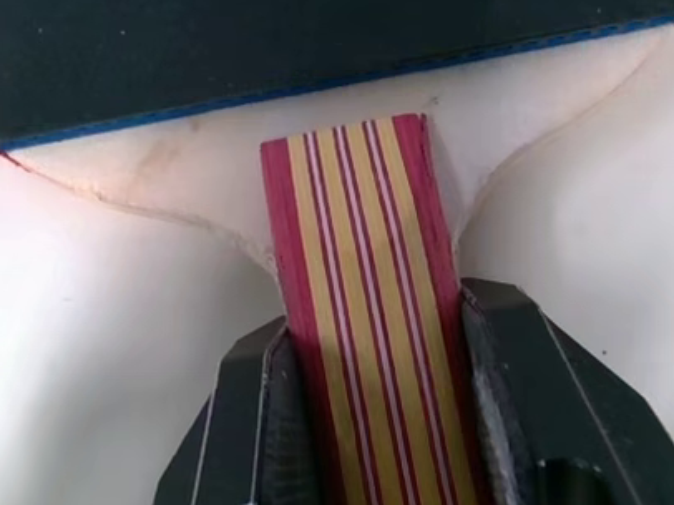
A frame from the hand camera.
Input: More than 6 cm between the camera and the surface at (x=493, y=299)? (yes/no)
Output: yes
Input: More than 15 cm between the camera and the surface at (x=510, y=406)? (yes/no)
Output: no
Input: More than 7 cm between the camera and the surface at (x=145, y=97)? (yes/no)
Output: yes
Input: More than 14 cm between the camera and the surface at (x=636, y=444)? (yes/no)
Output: no
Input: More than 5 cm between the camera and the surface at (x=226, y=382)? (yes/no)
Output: yes
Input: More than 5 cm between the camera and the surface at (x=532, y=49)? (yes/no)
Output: yes
